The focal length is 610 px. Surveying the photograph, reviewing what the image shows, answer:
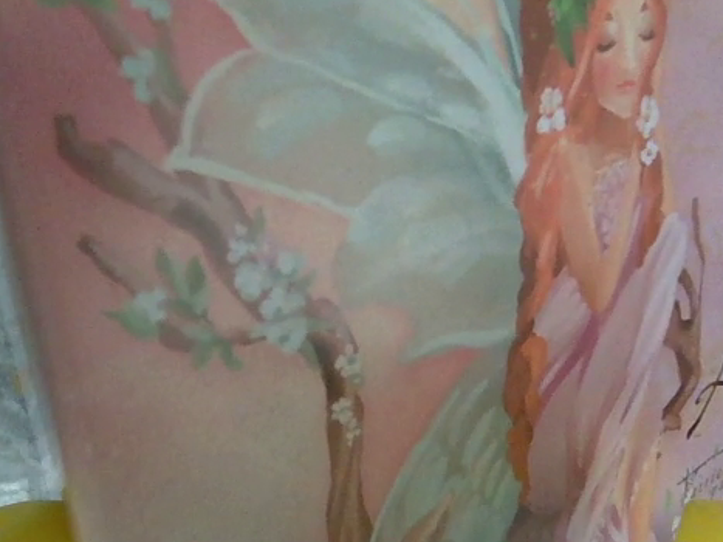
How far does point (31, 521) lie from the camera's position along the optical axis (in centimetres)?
8.1

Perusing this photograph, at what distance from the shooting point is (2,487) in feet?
0.410

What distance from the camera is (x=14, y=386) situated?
0.124 meters

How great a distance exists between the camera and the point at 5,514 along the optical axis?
0.081m

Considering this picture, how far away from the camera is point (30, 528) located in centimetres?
8.0
